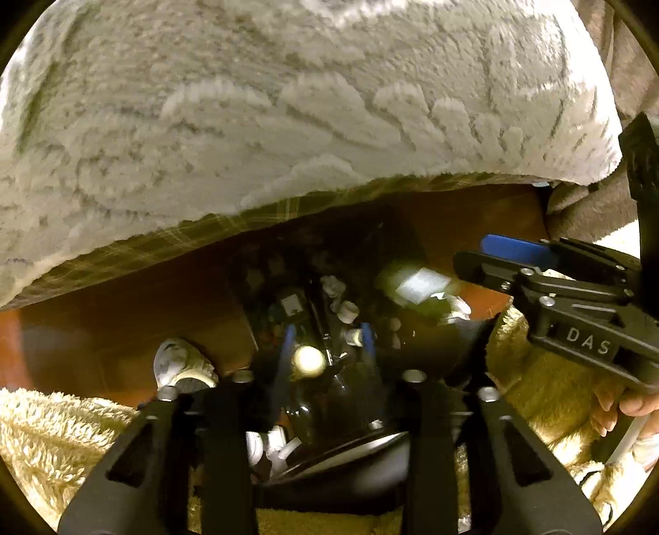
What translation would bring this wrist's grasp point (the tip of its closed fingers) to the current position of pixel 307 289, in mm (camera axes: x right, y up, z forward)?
(-38, -6, 290)

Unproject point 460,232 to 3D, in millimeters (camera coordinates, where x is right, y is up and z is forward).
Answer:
(307, 77, 541)

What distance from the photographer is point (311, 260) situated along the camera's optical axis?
43.4 centimetres

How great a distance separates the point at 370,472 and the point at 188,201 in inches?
10.68

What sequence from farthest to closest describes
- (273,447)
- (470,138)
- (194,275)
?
(194,275), (273,447), (470,138)

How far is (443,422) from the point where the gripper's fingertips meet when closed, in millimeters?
81

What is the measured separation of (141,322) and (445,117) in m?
0.48

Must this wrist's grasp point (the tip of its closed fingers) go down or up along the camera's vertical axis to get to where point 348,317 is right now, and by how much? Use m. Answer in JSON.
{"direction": "down", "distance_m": 0.054}

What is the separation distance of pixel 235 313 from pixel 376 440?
0.926 ft

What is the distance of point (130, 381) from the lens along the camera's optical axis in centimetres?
31.3

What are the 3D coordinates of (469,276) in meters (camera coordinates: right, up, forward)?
(0.081, -0.007, 0.131)

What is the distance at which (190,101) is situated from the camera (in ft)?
0.15

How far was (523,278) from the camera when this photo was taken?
3.87 inches

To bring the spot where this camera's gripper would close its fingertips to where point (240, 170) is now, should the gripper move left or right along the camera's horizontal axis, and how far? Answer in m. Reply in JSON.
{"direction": "left", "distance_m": 0.030}

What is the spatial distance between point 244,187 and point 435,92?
79mm

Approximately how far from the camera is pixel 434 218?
20.85 inches

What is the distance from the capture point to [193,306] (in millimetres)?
371

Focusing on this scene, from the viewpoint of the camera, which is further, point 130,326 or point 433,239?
point 433,239

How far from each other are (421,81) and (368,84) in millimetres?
20

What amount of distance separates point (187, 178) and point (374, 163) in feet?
0.25

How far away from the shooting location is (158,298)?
357 mm

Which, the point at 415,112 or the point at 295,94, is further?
the point at 415,112

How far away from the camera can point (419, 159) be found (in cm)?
11.2

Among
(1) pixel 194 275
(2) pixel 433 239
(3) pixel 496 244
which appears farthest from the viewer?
(2) pixel 433 239

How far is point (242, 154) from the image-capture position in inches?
2.83

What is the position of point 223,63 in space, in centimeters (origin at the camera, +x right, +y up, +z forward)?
(-2.4, 4.6, 4.0)

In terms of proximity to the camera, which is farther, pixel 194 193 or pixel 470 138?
pixel 470 138
